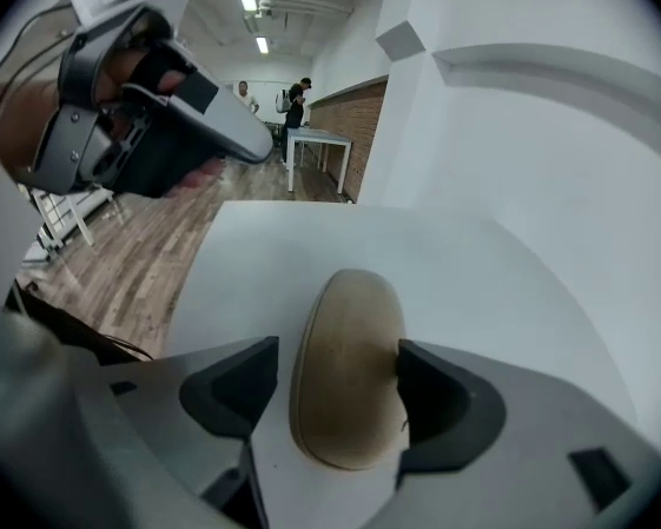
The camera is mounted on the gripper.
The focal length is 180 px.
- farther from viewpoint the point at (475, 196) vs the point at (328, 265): The point at (475, 196)
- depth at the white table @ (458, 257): 32.6 centimetres
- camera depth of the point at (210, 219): 159.6 centimetres
